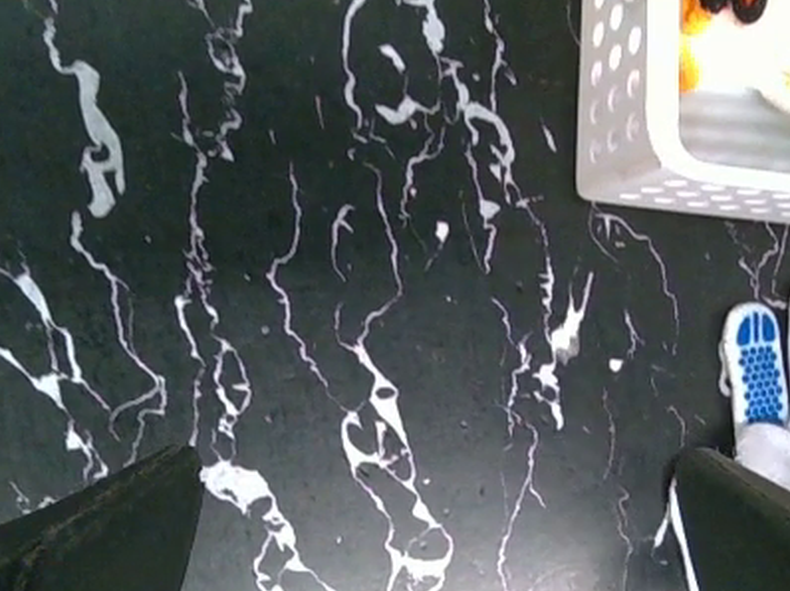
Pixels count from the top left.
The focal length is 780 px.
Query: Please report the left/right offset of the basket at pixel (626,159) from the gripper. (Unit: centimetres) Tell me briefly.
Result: 6.3 cm right or so.
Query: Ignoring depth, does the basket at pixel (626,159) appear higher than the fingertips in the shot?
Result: Yes.
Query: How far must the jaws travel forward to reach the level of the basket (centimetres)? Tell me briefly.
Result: Looks like 14.5 cm.
